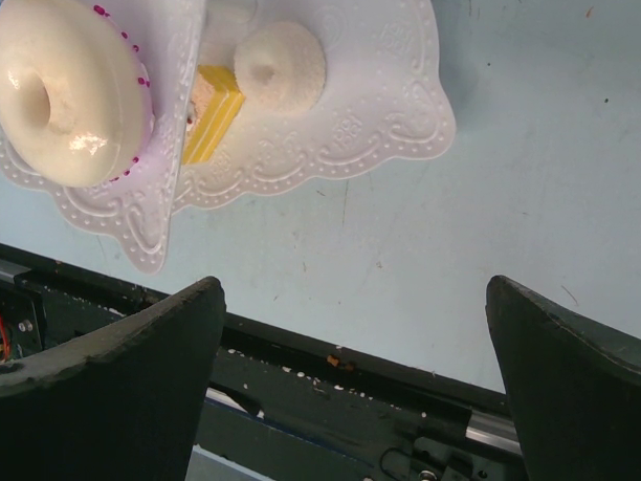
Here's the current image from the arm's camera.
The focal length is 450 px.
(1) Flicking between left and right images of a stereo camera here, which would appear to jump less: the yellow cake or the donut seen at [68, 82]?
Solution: the yellow cake
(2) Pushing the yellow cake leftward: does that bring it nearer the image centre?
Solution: no
